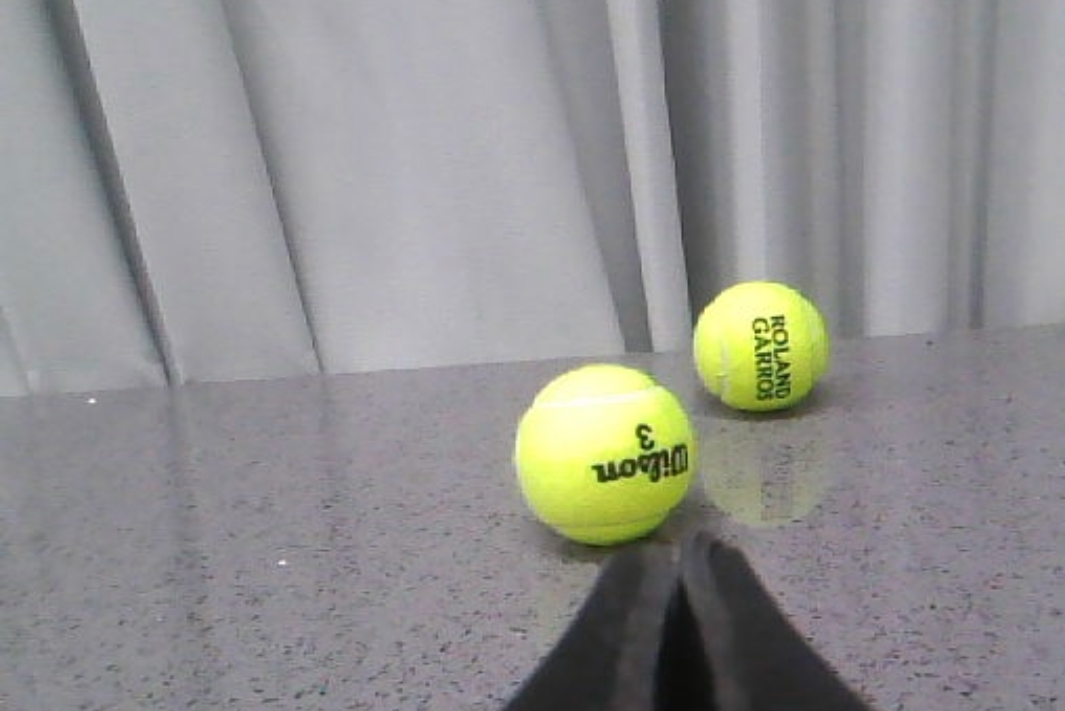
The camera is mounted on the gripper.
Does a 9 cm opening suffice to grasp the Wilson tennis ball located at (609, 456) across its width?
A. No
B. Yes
B
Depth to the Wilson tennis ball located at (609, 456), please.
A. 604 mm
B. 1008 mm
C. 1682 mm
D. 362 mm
D
